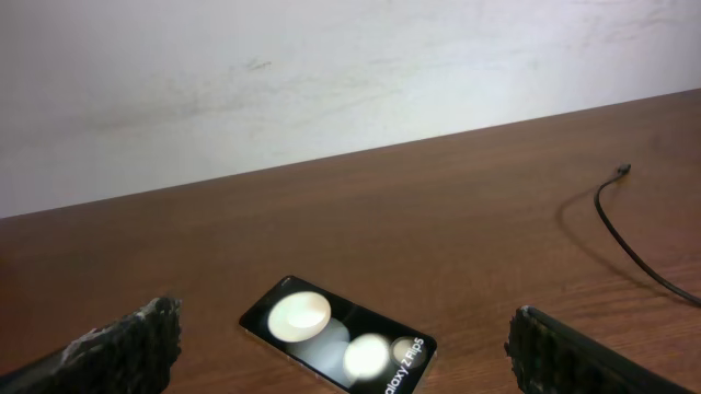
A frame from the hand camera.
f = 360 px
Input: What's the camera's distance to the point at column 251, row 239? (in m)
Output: about 0.448 m
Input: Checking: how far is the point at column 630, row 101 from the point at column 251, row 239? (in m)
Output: about 0.711 m
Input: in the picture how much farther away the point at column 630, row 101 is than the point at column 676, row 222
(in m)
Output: about 0.293 m
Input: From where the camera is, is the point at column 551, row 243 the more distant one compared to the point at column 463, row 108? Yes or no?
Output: no
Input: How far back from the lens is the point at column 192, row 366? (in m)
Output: about 0.295 m
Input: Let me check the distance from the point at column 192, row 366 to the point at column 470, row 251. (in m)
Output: about 0.280 m
